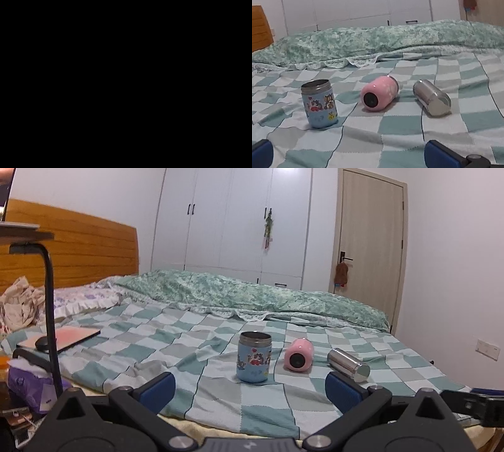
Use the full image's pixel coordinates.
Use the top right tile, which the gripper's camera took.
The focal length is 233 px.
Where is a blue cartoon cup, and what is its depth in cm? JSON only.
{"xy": [319, 104], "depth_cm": 57.0}
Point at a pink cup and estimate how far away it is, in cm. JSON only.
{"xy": [379, 93], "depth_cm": 62.4}
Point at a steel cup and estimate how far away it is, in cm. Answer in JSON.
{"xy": [432, 97], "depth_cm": 54.8}
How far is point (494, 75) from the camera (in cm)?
68.5
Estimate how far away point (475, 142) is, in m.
0.381
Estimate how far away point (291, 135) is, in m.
0.556
